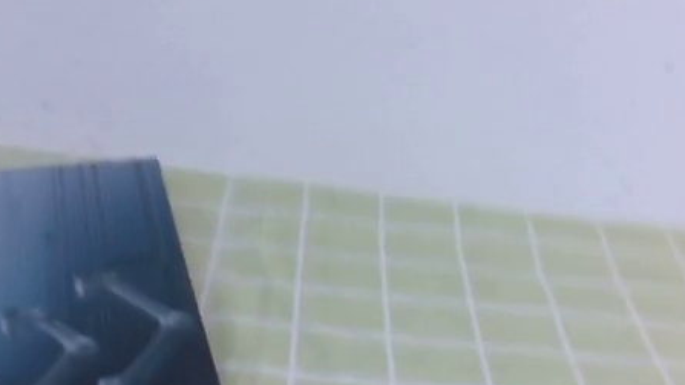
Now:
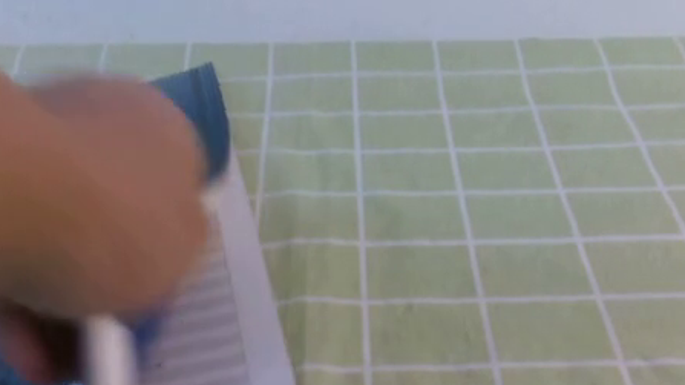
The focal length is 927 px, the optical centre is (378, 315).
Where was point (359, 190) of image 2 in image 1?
[295, 323]
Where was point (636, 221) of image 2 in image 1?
[545, 383]
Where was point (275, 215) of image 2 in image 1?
[213, 337]
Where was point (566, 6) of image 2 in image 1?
[501, 181]
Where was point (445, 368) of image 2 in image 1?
out of view
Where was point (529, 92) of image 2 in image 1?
[461, 253]
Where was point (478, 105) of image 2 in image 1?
[414, 258]
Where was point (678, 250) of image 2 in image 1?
out of view
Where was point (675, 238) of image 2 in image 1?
out of view
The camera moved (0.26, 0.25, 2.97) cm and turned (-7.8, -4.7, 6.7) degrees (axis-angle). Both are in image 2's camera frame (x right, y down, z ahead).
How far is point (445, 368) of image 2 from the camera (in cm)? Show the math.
Same point in image 1: out of view, so can't triangulate
Depth ≈ 36.3 cm
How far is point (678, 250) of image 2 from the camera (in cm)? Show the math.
Same point in image 1: out of view, so can't triangulate
Depth ≈ 42.2 cm
